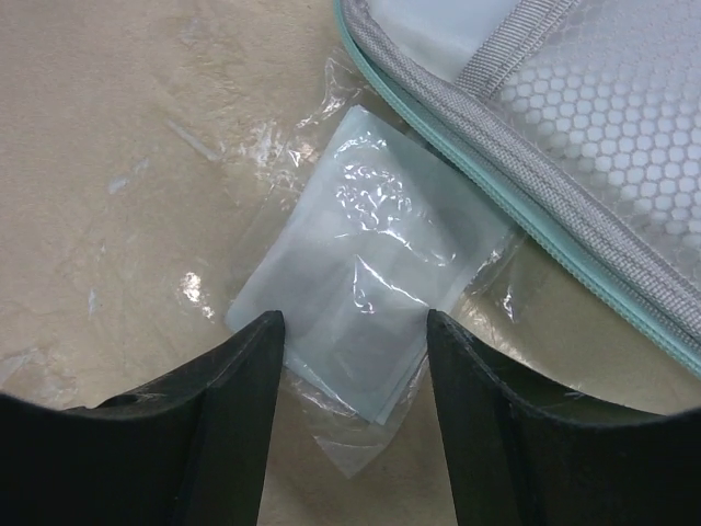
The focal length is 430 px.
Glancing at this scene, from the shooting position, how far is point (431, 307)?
15.3 cm

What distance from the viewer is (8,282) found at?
15.7 centimetres

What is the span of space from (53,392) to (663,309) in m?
0.190

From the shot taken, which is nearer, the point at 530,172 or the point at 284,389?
the point at 530,172

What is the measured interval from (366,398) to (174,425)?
0.330 feet

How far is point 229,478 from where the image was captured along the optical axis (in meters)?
0.084

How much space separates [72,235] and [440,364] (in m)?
0.140

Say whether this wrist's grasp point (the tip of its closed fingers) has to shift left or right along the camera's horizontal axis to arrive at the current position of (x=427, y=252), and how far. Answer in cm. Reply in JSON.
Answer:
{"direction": "right", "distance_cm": 2.6}

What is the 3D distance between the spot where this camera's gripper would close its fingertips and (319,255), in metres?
0.026

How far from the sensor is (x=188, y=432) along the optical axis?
0.065 metres

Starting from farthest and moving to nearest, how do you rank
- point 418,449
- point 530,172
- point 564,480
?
1. point 418,449
2. point 530,172
3. point 564,480

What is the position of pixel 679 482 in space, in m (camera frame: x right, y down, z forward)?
(0.028, 0.018, 0.037)

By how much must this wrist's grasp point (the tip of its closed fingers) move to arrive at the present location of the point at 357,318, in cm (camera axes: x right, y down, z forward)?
(0.1, -0.1, 0.2)

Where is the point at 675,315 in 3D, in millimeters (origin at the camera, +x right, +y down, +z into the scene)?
(66, 9, 89)

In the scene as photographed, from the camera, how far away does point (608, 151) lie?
0.101m

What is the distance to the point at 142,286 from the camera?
0.157m

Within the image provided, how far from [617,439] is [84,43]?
0.207 m

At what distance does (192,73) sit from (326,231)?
0.266 feet

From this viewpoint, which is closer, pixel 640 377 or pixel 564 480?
pixel 564 480

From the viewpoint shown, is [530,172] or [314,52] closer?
[530,172]

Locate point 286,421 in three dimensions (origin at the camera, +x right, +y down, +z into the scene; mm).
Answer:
(-26, 54, 153)

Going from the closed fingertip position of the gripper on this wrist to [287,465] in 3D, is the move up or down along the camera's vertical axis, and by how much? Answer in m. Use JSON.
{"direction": "down", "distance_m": 0.051}

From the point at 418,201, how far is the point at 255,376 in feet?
0.273

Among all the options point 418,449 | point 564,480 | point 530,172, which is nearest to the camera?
point 564,480

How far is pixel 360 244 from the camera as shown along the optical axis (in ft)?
0.497

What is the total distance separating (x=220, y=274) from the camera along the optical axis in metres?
0.157

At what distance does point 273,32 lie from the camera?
0.164 m
